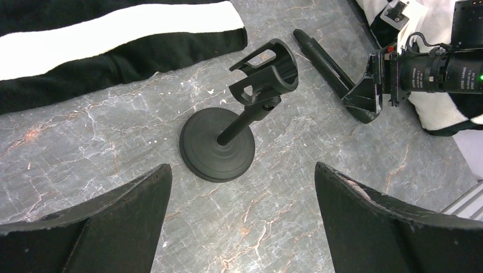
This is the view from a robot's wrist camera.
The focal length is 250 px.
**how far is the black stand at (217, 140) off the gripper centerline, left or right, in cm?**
3.6cm to the left

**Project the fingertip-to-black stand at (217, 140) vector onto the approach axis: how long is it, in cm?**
13.4cm

